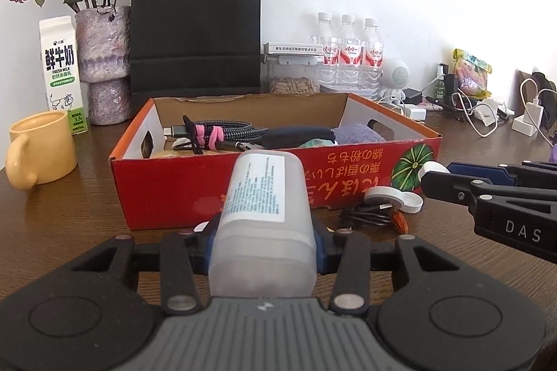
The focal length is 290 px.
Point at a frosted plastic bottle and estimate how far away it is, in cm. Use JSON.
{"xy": [264, 250], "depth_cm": 9.6}
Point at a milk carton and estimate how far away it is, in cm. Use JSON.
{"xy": [57, 33], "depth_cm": 39.6}
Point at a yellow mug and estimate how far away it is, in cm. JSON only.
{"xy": [40, 154], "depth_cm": 28.2}
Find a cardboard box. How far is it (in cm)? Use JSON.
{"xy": [181, 191], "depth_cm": 22.6}
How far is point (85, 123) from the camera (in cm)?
48.8
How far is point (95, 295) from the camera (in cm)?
5.4
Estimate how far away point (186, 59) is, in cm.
51.5
